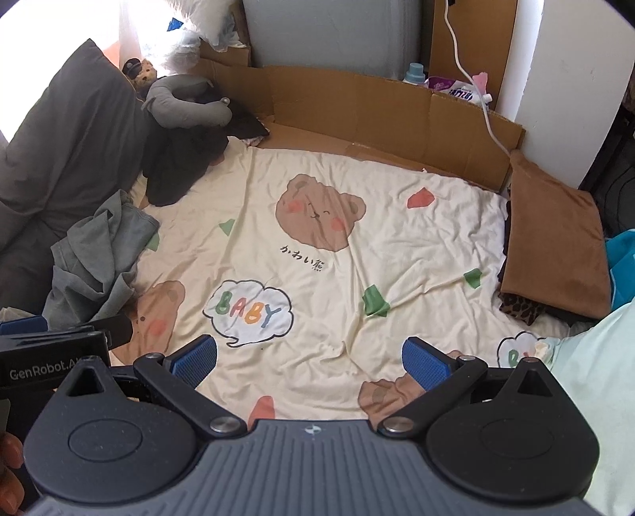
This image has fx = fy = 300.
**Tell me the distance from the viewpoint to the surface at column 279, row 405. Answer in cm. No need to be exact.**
roughly 45 cm

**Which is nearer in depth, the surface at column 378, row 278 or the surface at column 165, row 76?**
the surface at column 378, row 278

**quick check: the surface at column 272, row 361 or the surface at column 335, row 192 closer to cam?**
the surface at column 272, row 361

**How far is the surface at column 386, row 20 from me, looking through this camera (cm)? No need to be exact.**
roughly 52 cm

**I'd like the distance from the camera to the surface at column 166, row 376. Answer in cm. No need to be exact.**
roughly 7 cm

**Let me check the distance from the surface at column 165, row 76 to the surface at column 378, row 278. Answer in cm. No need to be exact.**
roughly 93 cm

